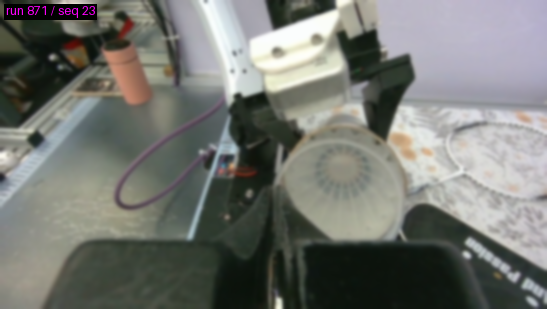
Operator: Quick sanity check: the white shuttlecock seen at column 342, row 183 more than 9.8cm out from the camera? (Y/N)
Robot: Y
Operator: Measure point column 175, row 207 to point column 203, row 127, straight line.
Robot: 21cm
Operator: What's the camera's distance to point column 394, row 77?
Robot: 18cm
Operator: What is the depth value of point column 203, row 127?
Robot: 60cm
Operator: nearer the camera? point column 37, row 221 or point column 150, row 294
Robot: point column 150, row 294
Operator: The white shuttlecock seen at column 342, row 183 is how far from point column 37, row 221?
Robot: 52cm
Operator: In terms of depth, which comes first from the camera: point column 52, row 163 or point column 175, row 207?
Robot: point column 175, row 207
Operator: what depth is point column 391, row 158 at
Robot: 15cm
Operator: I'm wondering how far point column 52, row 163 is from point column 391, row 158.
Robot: 63cm
